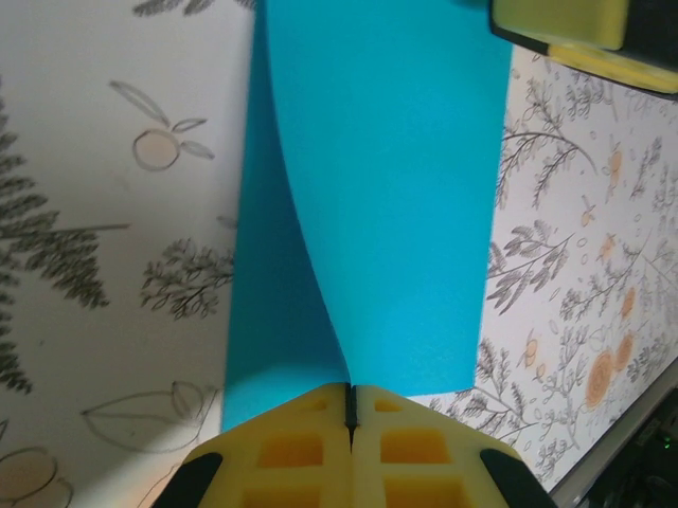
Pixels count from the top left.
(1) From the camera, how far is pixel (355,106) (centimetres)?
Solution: 10.9 cm
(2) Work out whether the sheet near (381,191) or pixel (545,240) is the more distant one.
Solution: Pixel (545,240)
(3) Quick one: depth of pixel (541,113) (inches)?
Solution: 6.7 in
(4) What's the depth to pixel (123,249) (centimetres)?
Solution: 8.2 cm
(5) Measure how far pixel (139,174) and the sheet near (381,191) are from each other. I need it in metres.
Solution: 0.064 m
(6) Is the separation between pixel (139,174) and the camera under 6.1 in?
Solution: Yes
